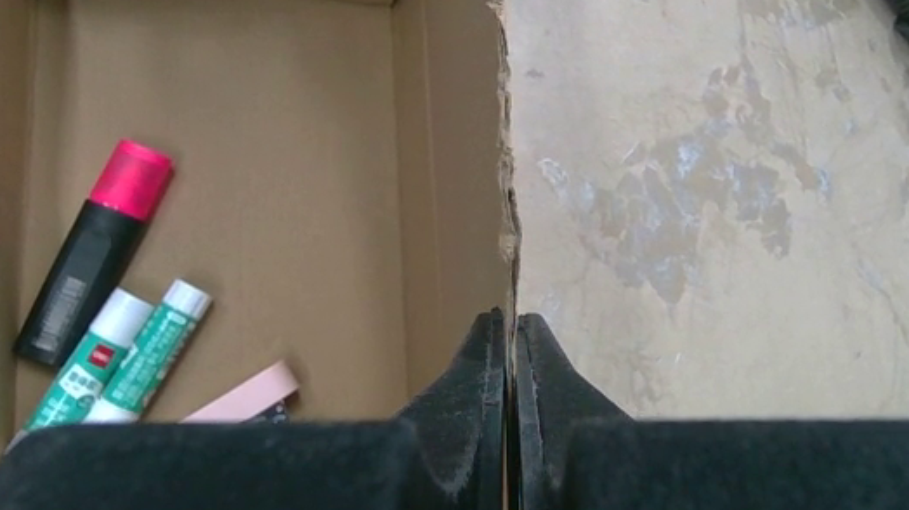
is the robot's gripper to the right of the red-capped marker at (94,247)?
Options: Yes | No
Yes
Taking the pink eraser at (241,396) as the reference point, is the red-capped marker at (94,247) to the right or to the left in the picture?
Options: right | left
left
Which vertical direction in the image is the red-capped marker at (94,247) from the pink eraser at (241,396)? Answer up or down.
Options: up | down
up
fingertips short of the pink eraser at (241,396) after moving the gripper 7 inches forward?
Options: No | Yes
No
